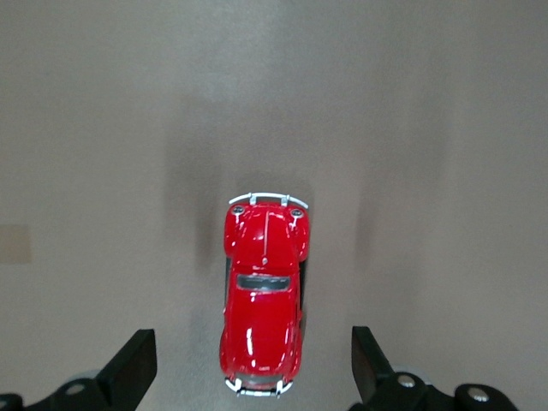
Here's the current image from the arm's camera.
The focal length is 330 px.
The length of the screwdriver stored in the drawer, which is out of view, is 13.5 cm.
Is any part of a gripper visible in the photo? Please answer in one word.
Yes
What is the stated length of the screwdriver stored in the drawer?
13.5 cm
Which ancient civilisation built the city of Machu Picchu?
The Inca civilisation
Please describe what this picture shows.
The picture shows a small glossy car seen from above on a plain greyish surface, with two black gripper fingers at the lower edge.
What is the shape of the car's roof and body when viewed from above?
The car has an elongated, rounded shape.
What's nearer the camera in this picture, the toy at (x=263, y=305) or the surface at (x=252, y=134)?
the toy at (x=263, y=305)
